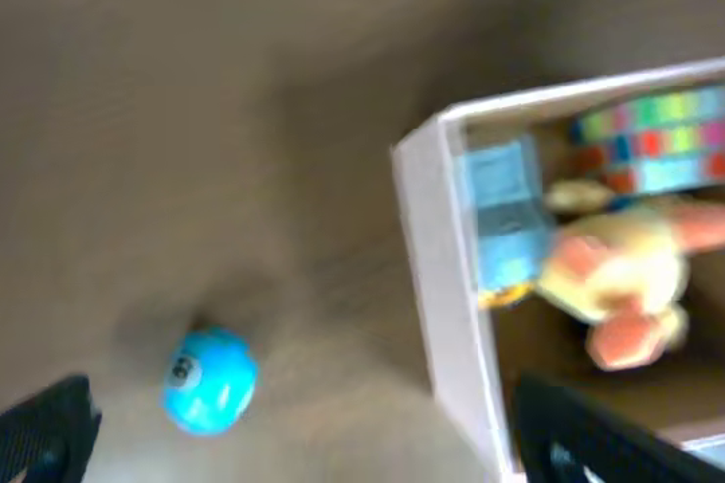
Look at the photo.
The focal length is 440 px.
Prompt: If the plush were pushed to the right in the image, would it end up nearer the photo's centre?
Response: no

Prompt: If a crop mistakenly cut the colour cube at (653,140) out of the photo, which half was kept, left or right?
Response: left

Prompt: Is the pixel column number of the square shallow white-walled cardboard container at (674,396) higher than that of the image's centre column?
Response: yes

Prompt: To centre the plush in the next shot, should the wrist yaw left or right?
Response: right

